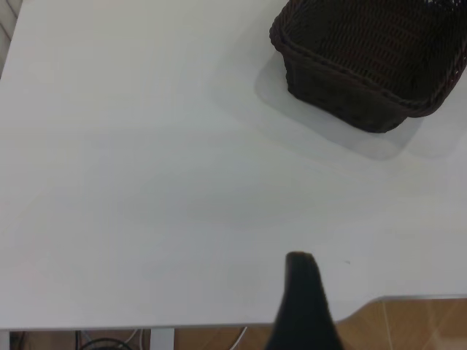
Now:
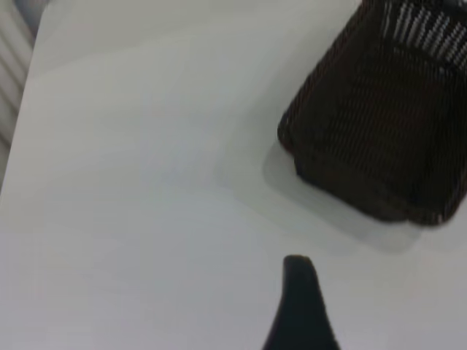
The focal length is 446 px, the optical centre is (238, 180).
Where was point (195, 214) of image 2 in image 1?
[187, 126]
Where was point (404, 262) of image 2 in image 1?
[392, 169]
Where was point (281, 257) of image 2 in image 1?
[272, 164]
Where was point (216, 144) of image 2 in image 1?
[209, 64]
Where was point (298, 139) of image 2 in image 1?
[290, 38]
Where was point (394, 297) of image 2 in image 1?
[382, 199]
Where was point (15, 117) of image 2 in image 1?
[9, 41]
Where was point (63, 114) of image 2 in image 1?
[57, 35]
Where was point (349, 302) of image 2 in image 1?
[339, 204]
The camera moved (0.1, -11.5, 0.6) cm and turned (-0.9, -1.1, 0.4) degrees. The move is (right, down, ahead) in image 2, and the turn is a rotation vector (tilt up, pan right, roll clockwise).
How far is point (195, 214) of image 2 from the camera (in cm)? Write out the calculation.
Match in image 1: (187, 126)
Lens distortion: small
Corrected for the turn = (187, 126) rotated by (0.9, 1.1, -0.4) degrees = (195, 119)
Disparity in y = 119 - 214 = -95 px
Pixels from centre = 119 - 180 = -61 px
Depth = (focal length × move down - pixels from centre × move ahead) / disparity = (446 × (-11.5) - (-61) × 0.6) / (-95) = (-5129 - (-36.6)) / (-95) = -5092.4 / (-95) = 53.6 cm
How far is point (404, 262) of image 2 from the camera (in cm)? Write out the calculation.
Match in image 1: (392, 169)
Lens distortion: small
Corrected for the turn = (392, 169) rotated by (0.9, 1.1, -0.4) degrees = (402, 161)
Disparity in y = 161 - 262 = -101 px
Pixels from centre = 161 - 180 = -19 px
Depth = (focal length × move down - pixels from centre × move ahead) / disparity = (446 × (-11.5) - (-19) × 0.6) / (-101) = (-5129 - (-11.4)) / (-101) = -5117.6 / (-101) = 50.7 cm
